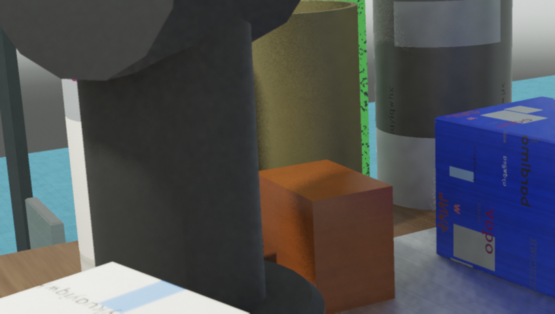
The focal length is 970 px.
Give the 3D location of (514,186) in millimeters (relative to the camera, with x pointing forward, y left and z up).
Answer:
(403, -98, -12)

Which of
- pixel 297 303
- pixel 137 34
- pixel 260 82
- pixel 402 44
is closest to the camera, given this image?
pixel 137 34

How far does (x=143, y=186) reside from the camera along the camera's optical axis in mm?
285

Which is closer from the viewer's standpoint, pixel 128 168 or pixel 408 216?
pixel 128 168

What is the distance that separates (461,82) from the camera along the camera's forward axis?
507 millimetres

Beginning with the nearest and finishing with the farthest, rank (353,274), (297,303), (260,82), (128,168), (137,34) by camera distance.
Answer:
(137,34) < (128,168) < (297,303) < (353,274) < (260,82)

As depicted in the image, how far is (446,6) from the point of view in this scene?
1.634ft

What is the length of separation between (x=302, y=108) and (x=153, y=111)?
0.180 m

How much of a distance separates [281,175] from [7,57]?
255.6 centimetres

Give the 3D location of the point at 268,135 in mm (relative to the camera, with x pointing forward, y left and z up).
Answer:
(456, 4, 10)

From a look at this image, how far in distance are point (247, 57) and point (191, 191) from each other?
0.148 ft

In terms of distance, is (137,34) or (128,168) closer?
(137,34)

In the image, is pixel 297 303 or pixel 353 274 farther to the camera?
pixel 353 274

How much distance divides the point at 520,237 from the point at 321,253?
3.42 inches

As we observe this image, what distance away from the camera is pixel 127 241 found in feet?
0.958

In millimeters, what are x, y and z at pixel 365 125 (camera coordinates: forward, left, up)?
(2915, -264, 93)

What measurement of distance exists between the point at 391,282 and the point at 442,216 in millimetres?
57

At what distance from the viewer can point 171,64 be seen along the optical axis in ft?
0.907

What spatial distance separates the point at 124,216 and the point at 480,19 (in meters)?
0.275

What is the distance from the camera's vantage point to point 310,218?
1.250 ft

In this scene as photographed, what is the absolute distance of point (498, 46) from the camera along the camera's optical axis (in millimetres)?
512

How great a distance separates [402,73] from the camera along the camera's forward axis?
0.516 meters

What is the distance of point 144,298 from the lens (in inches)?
8.25
